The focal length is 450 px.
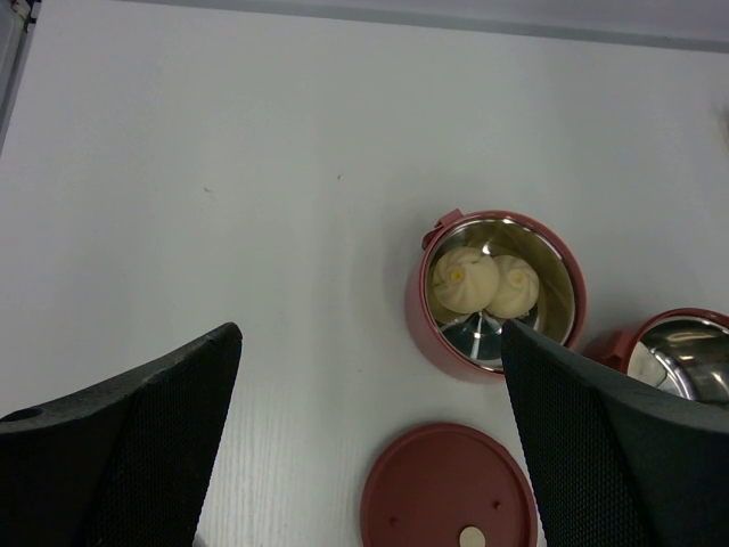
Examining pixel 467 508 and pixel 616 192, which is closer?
pixel 467 508

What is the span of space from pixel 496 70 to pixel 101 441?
551 mm

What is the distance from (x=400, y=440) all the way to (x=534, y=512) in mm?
126

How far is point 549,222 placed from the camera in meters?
0.463

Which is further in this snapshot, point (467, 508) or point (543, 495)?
point (467, 508)

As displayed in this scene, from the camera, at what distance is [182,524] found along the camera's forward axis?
0.341 ft

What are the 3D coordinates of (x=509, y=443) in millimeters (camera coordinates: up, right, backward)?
(-150, 123, -392)

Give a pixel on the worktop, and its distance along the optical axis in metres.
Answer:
[228, 172], 0.444 metres

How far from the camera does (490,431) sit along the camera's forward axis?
39.4 cm

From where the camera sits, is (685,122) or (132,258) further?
(685,122)

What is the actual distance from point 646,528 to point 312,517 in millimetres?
341

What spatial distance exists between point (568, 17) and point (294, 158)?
0.396m

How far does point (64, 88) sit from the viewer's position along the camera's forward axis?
45.6 centimetres

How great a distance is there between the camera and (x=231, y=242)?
0.423m

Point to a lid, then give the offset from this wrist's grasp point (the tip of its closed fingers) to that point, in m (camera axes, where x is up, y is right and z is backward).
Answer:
[444, 490], offset (-0.162, 0.064, -0.221)

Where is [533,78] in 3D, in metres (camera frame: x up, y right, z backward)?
(0.231, 0.191, -0.520)

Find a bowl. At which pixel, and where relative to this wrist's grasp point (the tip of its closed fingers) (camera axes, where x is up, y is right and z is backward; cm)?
(419, 320), offset (-2.0, 4.2, -22.3)

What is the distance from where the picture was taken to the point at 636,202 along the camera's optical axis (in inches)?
18.96

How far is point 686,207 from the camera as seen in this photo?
486 mm

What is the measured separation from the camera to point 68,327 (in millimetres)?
385
